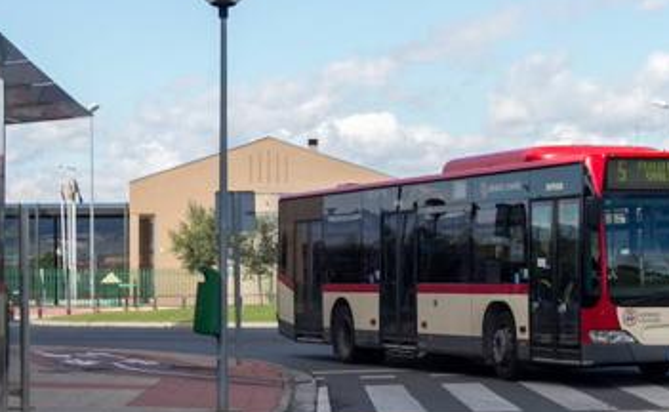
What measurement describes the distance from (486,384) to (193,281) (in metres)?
50.3

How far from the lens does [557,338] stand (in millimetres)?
19242

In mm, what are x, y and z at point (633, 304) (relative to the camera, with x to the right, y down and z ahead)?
(3668, 1205, 18879)

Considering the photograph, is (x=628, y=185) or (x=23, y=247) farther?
(x=628, y=185)

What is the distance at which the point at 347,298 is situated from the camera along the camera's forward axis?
84.5 ft

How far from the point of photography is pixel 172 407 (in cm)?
1651

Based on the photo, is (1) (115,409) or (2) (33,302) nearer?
(1) (115,409)

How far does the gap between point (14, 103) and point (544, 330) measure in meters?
10.7

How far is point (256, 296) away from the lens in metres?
77.8

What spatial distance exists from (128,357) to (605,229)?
9827 mm

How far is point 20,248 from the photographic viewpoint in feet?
31.1

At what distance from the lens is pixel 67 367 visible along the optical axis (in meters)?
22.9

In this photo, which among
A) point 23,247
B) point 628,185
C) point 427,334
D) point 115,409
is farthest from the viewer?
point 427,334

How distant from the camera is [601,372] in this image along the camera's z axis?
23.0m

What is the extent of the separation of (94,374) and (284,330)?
782cm

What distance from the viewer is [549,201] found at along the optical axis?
64.7 ft

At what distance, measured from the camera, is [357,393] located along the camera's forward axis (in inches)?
773

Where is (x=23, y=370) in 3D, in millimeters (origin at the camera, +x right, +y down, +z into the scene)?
(-2041, 1085, 9897)

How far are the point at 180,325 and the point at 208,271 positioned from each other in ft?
91.8

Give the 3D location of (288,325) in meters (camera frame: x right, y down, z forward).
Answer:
(-0.86, 2.23, 28.47)

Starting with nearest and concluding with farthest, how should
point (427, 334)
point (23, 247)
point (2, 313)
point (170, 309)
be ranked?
point (2, 313) < point (23, 247) < point (427, 334) < point (170, 309)

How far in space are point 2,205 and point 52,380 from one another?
519 inches

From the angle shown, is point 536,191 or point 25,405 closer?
point 25,405
